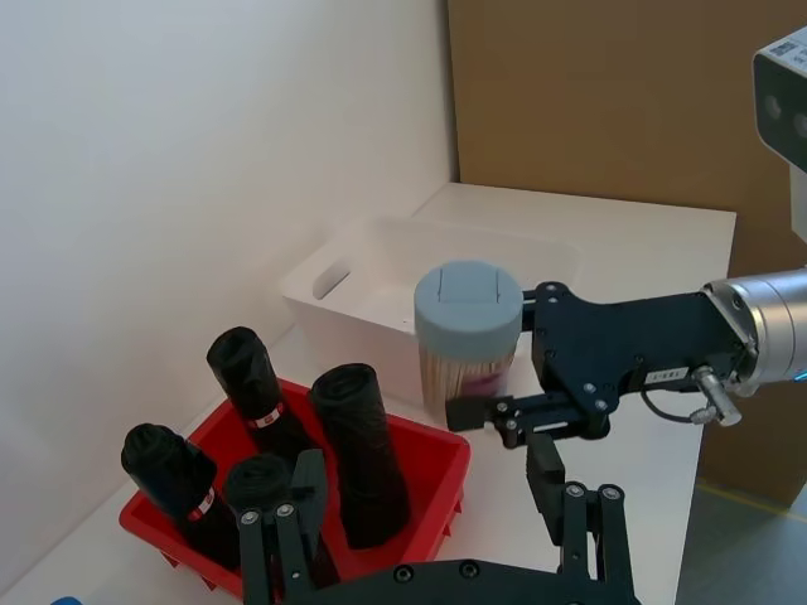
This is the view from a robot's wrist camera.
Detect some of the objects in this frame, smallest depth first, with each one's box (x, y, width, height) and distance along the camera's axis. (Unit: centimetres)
blue plastic cap: [415, 261, 108, 102]; 23.1 cm
black garbage bag roll: [223, 454, 116, 135]; 29.0 cm
black garbage bag roll: [121, 424, 119, 146]; 33.6 cm
black garbage bag roll: [309, 363, 101, 187]; 33.8 cm
black garbage bag roll: [207, 326, 109, 140]; 38.7 cm
red plastic bin: [120, 381, 350, 216]; 42.9 cm
white plastic bin: [281, 217, 299, 185]; 66.8 cm

